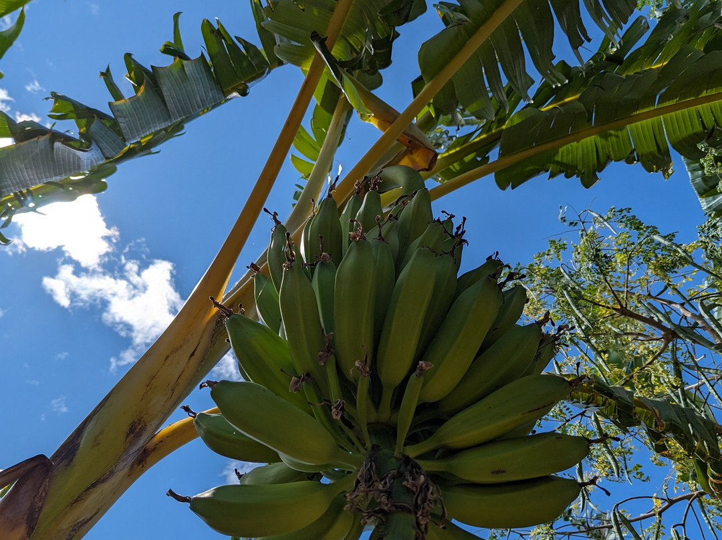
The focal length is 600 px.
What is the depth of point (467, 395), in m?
0.528
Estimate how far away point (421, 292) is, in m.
0.488
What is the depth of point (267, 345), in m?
0.523
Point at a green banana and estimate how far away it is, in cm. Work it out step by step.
Location: (513, 459)
Endpoints: (422, 468), (588, 449)
Size in the image = sqrt((588 - 422)^2 + (468 - 449)^2) = 167 px
Real size ≈ 13.0 cm
Depth = focal length * real size / size in the image = 600 * 13.0 / 167 = 46.7 cm
